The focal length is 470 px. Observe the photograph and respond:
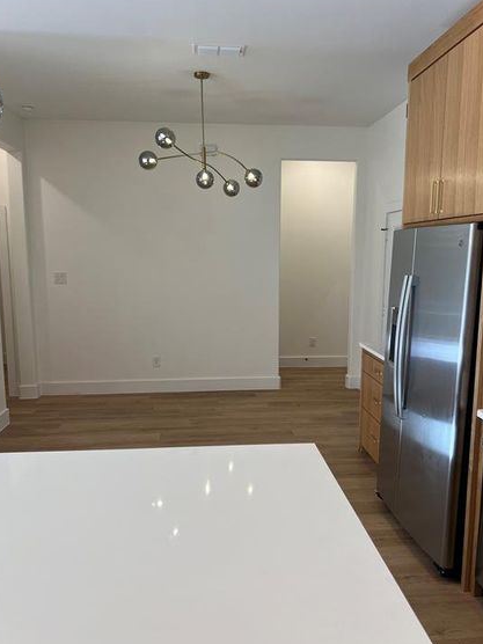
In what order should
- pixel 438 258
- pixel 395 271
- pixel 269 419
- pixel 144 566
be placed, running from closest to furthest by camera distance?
pixel 144 566 → pixel 438 258 → pixel 395 271 → pixel 269 419

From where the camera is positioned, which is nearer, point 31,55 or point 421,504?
point 421,504

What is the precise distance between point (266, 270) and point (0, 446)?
3.11m

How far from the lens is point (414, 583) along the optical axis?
2.29 m

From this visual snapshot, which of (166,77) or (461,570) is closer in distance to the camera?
(461,570)

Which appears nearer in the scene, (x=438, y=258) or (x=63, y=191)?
(x=438, y=258)

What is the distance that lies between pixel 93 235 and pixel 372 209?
302cm

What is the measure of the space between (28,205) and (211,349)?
2.48m

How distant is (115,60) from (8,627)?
11.1 feet

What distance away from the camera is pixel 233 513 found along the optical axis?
1194 mm

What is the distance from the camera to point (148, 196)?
507 centimetres

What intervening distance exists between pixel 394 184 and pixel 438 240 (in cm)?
243

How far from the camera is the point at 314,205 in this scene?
6.31 metres

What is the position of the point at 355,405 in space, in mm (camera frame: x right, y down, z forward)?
(1186, 877, 4912)

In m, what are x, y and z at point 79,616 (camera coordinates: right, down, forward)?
(-0.30, 0.54, 0.86)

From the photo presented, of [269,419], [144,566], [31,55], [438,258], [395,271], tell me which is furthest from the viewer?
[269,419]

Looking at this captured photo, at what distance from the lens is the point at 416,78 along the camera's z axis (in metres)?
2.61

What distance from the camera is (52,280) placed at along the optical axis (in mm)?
5137

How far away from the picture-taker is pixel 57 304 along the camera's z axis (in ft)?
17.0

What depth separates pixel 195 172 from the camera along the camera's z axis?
507 centimetres

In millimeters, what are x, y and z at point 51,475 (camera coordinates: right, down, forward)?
(-571, 462, 1423)

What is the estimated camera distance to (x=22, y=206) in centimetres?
494

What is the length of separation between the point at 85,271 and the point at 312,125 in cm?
291
